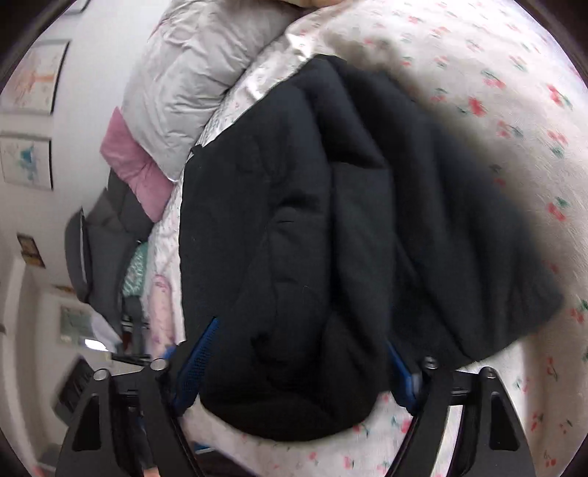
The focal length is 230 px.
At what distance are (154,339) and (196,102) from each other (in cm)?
72.3

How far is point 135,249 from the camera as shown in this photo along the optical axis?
125.0 cm

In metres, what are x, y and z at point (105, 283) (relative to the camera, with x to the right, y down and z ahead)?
(-1.269, 0.212, 1.081)

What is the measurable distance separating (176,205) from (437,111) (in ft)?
1.942

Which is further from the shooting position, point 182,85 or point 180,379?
point 182,85

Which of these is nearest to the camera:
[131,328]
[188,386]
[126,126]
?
[188,386]

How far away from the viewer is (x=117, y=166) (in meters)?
0.815

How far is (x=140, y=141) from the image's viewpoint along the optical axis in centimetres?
65.3

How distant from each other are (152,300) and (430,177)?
0.705 metres

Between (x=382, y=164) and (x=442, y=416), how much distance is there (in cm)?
11.6

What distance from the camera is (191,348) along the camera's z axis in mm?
72

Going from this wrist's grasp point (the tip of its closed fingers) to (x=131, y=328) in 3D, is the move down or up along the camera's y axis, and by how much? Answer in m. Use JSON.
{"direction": "down", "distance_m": 0.540}

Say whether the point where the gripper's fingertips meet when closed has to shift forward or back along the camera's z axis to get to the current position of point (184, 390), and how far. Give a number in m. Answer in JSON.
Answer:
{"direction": "back", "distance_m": 0.072}

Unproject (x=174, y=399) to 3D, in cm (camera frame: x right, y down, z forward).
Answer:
(-3.8, 4.6, 5.1)

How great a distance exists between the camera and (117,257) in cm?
112.6

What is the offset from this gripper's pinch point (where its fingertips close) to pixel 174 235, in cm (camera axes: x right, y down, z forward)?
(-33.7, -8.0, 42.4)

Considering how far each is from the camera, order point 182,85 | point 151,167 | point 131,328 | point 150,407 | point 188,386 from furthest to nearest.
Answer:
point 131,328 > point 151,167 > point 182,85 > point 188,386 > point 150,407

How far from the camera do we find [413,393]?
56 millimetres

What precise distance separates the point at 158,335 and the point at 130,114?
2.730 feet

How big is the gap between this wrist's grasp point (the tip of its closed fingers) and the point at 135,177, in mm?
1168

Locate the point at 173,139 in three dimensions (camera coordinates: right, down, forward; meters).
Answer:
(-0.415, -0.380, 0.608)

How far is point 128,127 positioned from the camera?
63.0 centimetres

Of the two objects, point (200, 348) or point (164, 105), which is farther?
point (164, 105)

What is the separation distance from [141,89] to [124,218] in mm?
859

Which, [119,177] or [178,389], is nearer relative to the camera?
[178,389]

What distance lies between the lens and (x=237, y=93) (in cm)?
34.6

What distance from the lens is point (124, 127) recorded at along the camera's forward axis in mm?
641
